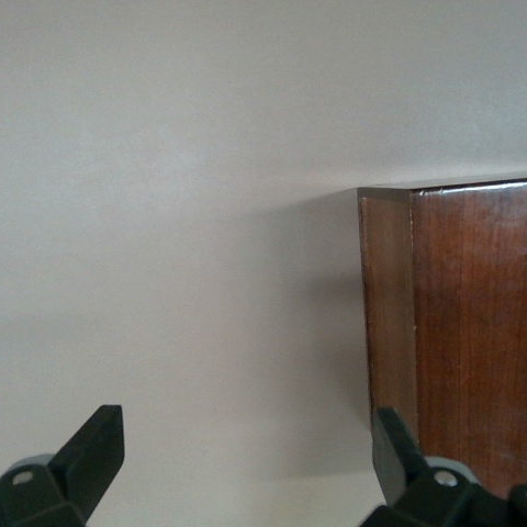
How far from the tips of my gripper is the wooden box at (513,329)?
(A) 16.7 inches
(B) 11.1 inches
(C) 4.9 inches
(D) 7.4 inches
B

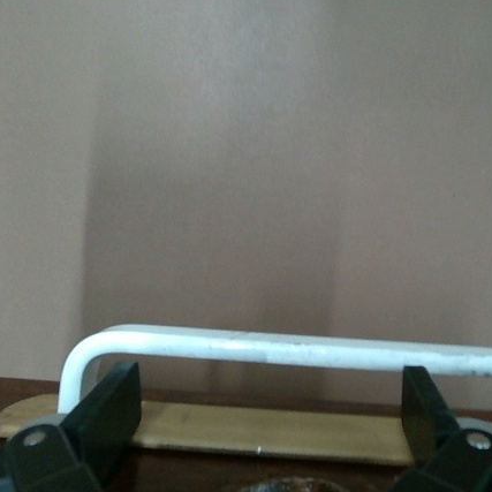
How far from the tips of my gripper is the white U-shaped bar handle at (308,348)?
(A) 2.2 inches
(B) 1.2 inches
B

